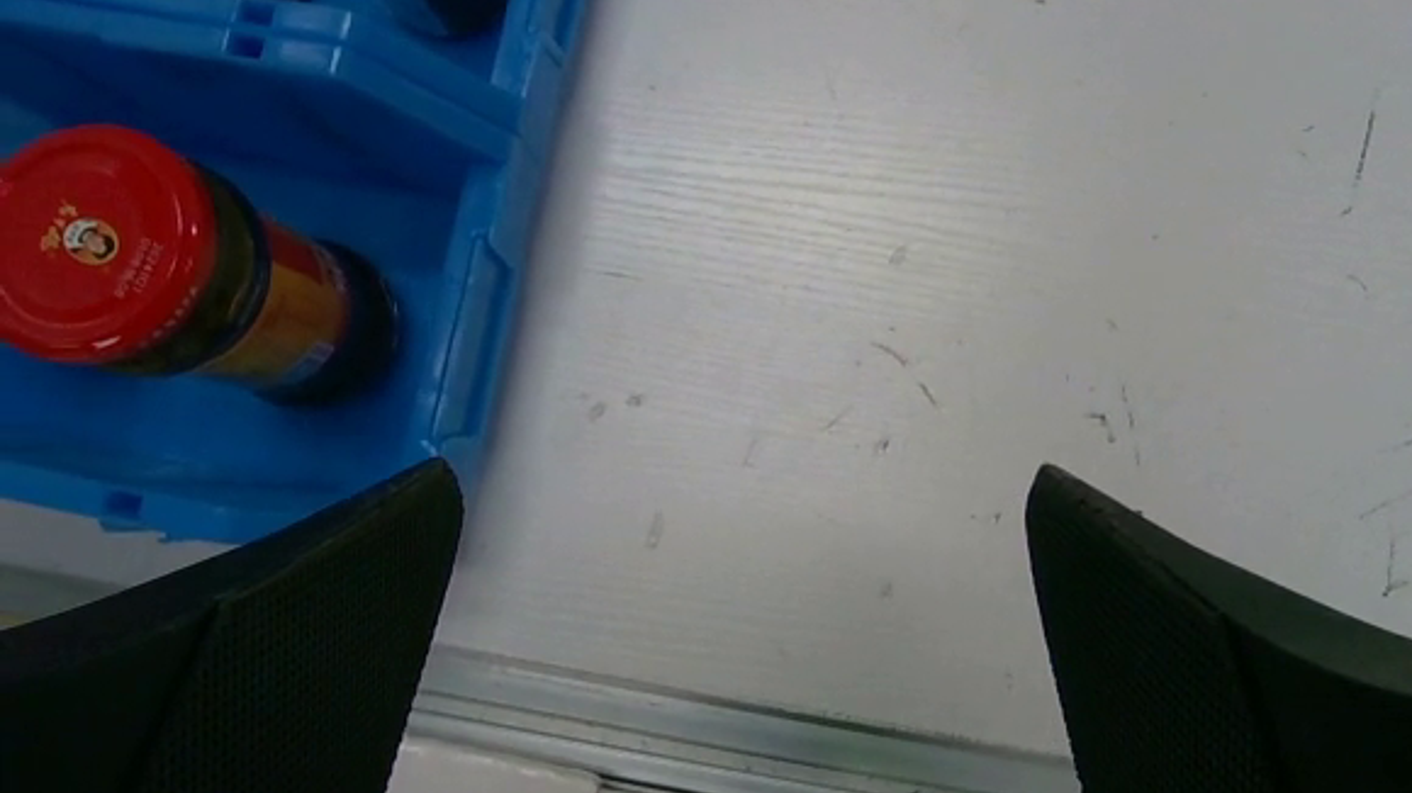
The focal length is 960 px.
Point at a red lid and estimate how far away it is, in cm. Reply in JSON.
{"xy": [105, 210], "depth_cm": 25.0}
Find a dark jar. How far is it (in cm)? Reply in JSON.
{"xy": [142, 266], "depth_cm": 24.8}
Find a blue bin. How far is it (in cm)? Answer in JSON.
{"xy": [398, 144], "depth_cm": 33.2}
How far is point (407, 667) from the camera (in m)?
0.131
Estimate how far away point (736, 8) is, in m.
0.399
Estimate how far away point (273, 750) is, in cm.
9.7
